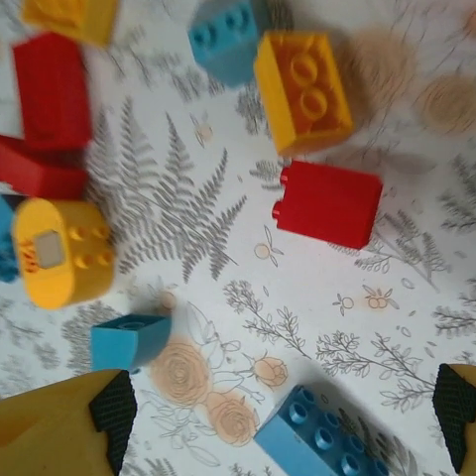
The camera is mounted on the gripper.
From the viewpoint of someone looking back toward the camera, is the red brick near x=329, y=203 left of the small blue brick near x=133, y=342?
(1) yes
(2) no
(1) yes
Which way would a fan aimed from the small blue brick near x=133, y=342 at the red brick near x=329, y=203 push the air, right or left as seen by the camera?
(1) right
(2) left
(1) right
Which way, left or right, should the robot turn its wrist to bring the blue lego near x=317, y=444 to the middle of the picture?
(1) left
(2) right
(2) right
